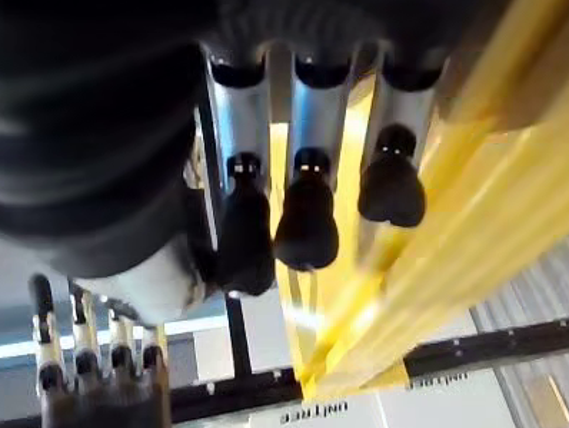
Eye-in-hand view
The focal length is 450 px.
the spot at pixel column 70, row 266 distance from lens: 0.083 m.
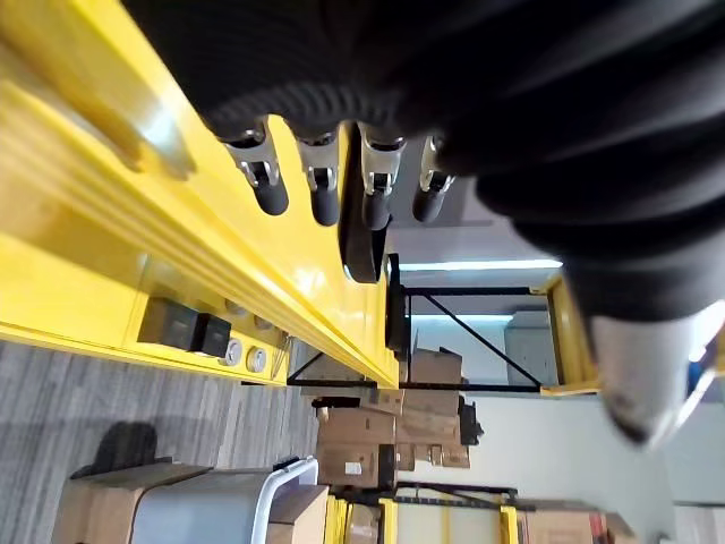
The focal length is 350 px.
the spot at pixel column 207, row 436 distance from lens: 1.302 m.
